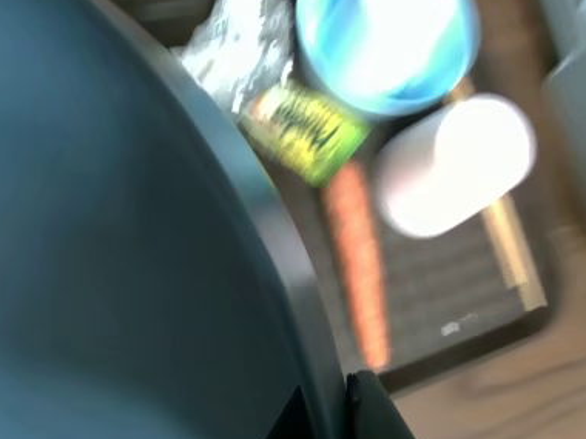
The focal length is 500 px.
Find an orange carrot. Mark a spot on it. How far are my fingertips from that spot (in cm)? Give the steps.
Where the fingertips would meet: pixel (329, 397), depth ≈ 9.5 cm
Orange carrot: pixel (346, 193), depth ≈ 31.1 cm
Ahead = object depth - fingertip depth = 31.1 - 9.5 = 21.6 cm
Right of the fingertips ≈ 0.8 cm
Down from the fingertips ≈ -5.0 cm
Distance = √(ahead² + right² + down²) = √(21.6² + 0.8² + (-5.0)²) = 22.2 cm
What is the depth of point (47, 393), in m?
0.138
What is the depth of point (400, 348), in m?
0.329
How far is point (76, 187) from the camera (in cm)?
11.8
